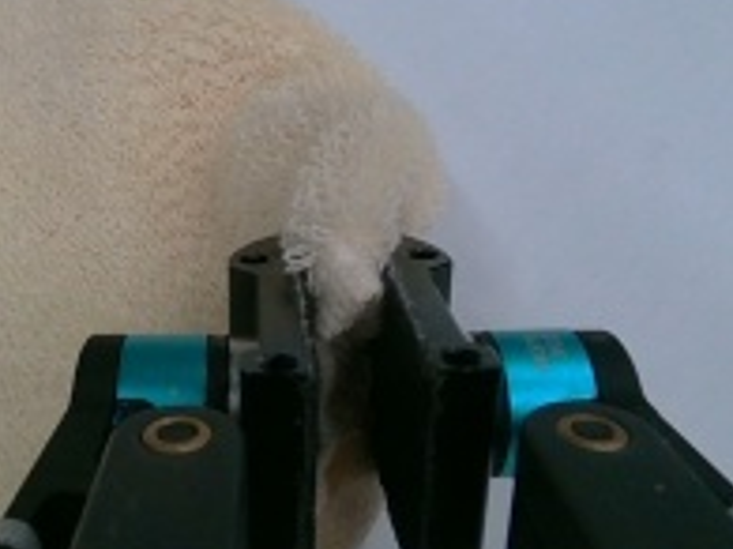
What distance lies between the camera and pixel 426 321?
88 millimetres

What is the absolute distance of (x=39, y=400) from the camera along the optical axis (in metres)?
0.115

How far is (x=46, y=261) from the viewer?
116mm

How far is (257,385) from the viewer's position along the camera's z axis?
0.252 feet

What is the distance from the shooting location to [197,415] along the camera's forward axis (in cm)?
7.1

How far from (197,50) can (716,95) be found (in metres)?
0.093

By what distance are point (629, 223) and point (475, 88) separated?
36 millimetres

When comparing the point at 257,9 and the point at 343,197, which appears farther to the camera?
the point at 257,9

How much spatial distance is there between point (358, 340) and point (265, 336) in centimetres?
1.9

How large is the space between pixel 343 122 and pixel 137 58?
0.040m

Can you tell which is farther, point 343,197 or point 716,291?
point 716,291

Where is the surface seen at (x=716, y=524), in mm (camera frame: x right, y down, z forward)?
(25, 18, 63)

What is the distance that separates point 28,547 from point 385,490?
0.042 meters

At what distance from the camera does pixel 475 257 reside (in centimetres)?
13.8

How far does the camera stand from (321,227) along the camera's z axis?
0.349ft

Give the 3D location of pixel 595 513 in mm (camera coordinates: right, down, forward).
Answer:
(17, 18, 64)

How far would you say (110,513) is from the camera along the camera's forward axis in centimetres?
5.9

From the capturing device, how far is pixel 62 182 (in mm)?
123

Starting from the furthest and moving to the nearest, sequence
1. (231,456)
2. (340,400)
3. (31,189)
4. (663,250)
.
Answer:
(663,250) > (31,189) > (340,400) > (231,456)

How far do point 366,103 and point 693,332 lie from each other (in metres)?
0.064

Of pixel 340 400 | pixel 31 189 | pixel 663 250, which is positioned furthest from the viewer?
pixel 663 250

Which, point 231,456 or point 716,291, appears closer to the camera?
point 231,456

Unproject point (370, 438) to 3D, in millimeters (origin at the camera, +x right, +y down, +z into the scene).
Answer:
(0, 20, 99)
